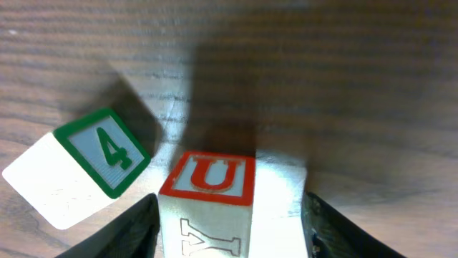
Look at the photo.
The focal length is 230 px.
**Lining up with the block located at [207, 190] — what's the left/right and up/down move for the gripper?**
0.6 centimetres left; 2.1 centimetres up

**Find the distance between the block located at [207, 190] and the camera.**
About 7.6 centimetres

